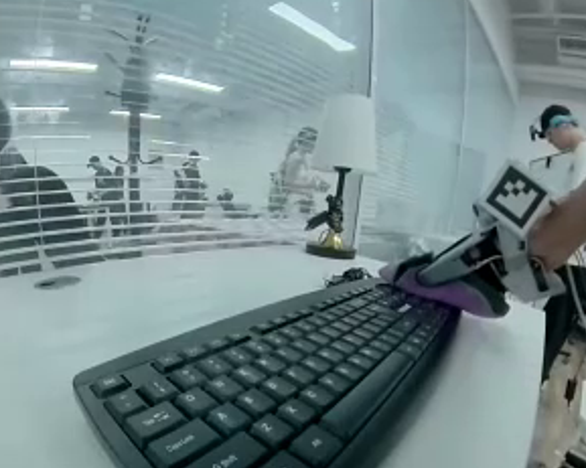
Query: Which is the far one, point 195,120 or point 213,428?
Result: point 195,120
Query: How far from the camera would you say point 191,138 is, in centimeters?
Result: 63.9
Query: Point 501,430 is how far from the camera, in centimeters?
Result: 17.2
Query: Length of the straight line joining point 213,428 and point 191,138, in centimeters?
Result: 62.3
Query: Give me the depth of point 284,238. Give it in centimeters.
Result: 86.5
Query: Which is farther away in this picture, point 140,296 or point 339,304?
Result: point 140,296
